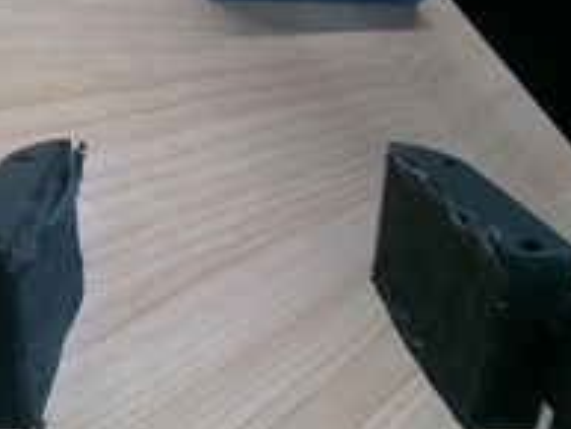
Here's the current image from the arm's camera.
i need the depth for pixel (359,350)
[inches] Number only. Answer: 9.2
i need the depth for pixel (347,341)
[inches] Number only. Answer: 9.2
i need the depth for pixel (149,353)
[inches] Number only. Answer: 6.9
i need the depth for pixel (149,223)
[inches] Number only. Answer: 7.9
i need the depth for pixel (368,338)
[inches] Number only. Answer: 9.5
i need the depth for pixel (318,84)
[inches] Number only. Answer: 13.0
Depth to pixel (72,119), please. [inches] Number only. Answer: 8.0
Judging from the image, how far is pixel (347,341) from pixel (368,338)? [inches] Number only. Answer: 0.5
